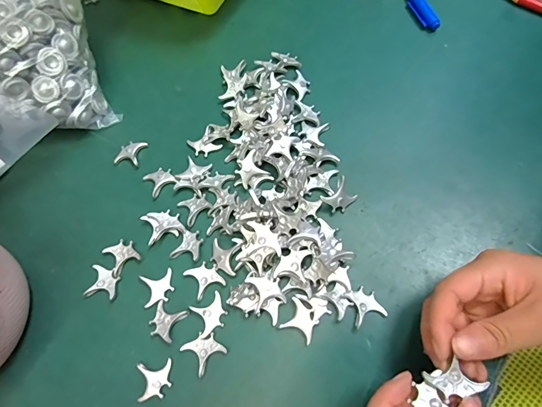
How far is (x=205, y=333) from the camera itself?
10.52 inches

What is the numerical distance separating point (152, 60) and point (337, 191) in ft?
0.77

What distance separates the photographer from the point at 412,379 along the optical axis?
0.20 meters

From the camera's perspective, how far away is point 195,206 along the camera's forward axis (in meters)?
0.30

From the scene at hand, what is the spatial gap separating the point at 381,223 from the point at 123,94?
0.881 ft

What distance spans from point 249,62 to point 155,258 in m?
0.20

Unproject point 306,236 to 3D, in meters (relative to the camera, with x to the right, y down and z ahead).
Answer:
(0.026, 0.024, 0.272)

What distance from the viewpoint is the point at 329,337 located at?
25.9cm

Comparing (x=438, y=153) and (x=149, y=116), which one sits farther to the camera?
(x=149, y=116)

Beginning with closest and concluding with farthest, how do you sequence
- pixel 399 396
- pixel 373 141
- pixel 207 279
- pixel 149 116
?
1. pixel 399 396
2. pixel 207 279
3. pixel 373 141
4. pixel 149 116

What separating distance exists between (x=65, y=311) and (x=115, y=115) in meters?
0.18

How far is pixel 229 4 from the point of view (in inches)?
15.09

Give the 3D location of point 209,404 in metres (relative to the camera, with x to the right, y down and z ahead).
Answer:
(-0.042, 0.136, 0.253)

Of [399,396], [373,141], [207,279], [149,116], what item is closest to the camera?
[399,396]

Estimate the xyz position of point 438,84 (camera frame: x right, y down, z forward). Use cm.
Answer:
(14.7, -10.4, 32.5)

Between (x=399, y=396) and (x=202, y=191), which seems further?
(x=202, y=191)

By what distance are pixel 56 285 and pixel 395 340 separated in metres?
0.26

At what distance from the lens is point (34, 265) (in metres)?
0.30

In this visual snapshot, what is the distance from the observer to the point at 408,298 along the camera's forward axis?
0.864 feet

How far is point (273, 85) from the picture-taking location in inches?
13.00

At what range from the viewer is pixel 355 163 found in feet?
1.00

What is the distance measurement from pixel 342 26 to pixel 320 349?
28.9cm

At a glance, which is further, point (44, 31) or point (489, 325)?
point (44, 31)
